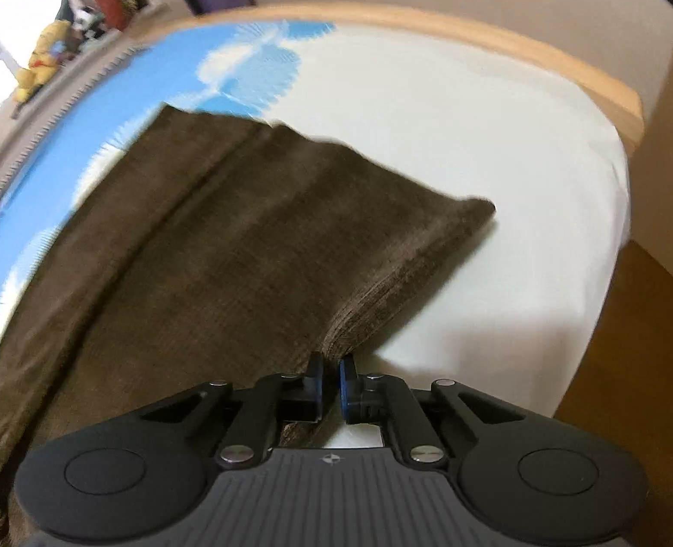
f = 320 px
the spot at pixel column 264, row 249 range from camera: 22.6 cm
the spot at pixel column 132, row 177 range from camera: 34.3 cm
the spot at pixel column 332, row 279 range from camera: 20.7 cm
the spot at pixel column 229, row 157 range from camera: 29.4 cm
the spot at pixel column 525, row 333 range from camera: 16.9 cm
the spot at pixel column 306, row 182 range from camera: 24.6 cm
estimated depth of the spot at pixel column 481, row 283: 19.0 cm
